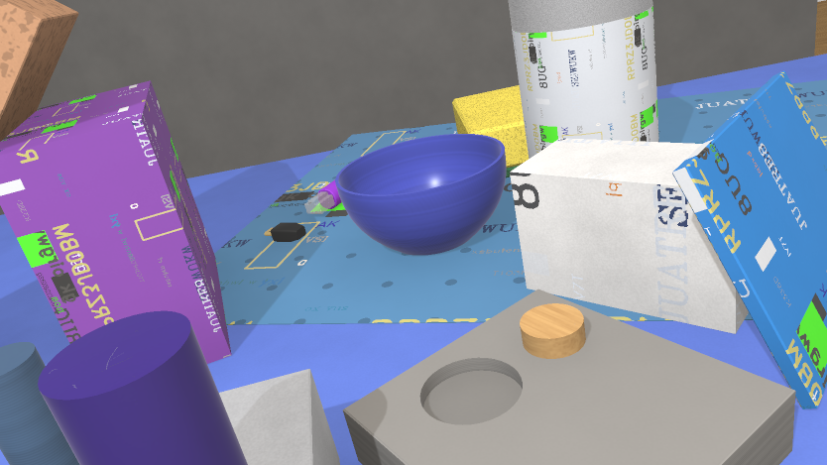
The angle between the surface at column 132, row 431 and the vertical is 0 deg.
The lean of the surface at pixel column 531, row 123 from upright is 1 deg.
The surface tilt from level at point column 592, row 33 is 90 deg.
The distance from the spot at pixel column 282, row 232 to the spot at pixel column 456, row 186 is 5.1 in.
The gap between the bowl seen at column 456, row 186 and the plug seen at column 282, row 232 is 1.8 in.
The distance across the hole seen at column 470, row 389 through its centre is 1.2 in.
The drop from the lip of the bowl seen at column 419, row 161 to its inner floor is 1.5 in.
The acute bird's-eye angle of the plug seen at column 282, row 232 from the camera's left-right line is 27 deg.
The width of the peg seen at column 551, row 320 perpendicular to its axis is 0.8 in.
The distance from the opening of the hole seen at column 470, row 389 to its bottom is 0.2 in.
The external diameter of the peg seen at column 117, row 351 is 1.1 in.
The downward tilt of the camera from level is 24 deg.
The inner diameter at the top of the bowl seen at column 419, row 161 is 3.3 in.
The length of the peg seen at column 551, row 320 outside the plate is 0.3 in.
